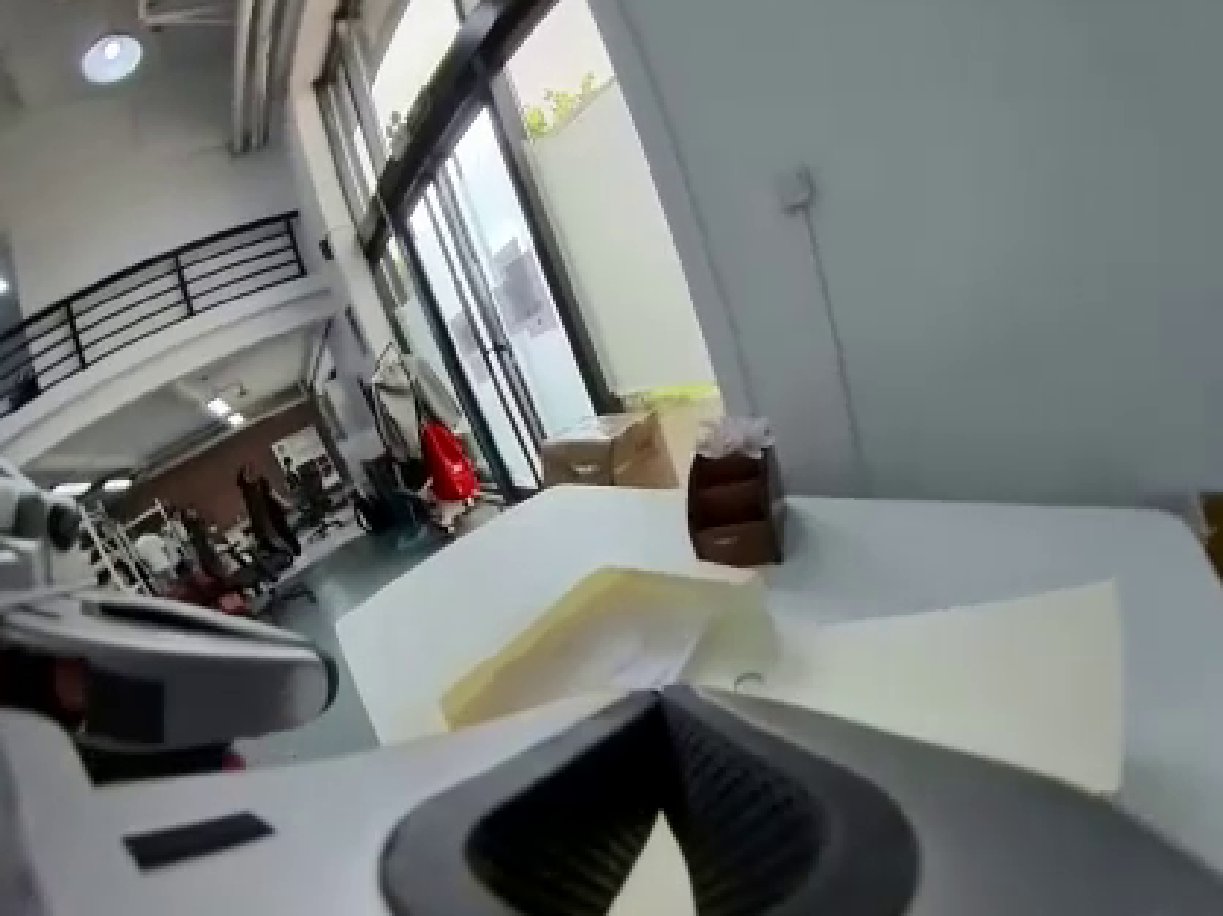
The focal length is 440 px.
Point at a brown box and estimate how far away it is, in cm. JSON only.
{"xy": [607, 452], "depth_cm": 157.4}
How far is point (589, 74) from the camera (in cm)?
136.2
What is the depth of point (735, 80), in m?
0.827
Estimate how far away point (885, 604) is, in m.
0.379
